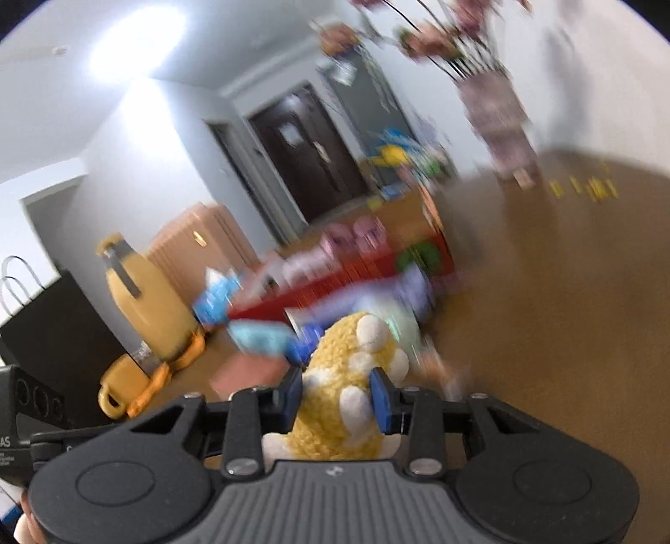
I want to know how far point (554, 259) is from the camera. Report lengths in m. approx. 0.284 m
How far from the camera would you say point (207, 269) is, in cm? approx. 65.9 cm
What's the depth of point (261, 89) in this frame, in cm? approx. 393.3 cm
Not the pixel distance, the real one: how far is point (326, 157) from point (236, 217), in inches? approx. 84.7 in
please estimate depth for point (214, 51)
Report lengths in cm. approx. 244.3 cm
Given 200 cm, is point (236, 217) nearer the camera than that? nope
